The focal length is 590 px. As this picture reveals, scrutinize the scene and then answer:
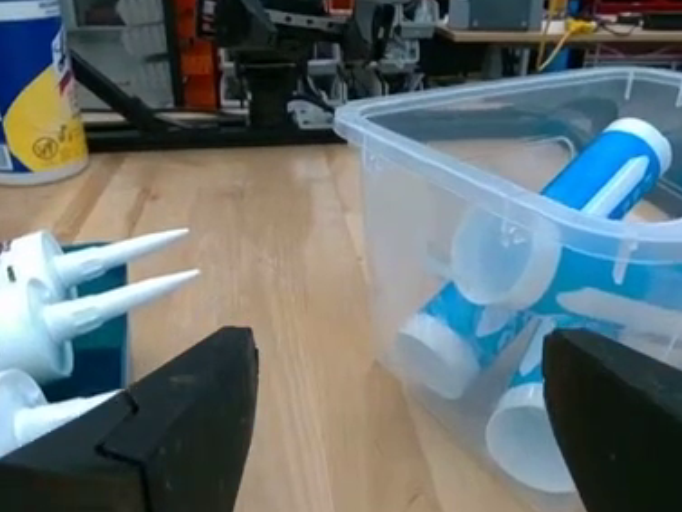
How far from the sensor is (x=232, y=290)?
43.0 centimetres

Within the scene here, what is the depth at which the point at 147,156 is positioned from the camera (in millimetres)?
690

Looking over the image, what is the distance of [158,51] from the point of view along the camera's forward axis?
2850 millimetres

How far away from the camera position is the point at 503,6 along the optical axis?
2.195 m

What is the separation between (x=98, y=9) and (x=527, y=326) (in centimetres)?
528.3

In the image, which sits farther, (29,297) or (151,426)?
(29,297)

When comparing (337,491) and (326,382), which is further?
(326,382)

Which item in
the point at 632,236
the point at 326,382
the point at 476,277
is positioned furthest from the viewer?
the point at 326,382

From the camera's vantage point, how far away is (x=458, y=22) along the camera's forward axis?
7.426ft

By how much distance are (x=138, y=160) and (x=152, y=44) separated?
2452 millimetres

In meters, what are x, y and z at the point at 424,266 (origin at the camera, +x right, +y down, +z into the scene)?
(0.039, 0.005, 0.277)

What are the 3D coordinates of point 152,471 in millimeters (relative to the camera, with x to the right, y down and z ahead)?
(-19, 22, 61)

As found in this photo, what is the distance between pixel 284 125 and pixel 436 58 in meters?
2.170

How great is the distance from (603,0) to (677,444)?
167.77 inches

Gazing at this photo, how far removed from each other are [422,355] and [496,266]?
0.259ft

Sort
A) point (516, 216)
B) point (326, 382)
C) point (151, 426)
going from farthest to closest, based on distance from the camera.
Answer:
point (326, 382)
point (516, 216)
point (151, 426)

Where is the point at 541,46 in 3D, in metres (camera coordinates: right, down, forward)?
(0.771, -0.806, 2.226)

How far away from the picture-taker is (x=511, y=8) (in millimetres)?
2193

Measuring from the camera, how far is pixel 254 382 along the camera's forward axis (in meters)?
0.101

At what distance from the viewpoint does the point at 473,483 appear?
0.912 feet

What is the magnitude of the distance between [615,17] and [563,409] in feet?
9.762

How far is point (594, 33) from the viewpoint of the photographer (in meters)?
2.275

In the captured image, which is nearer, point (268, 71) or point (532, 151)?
point (532, 151)
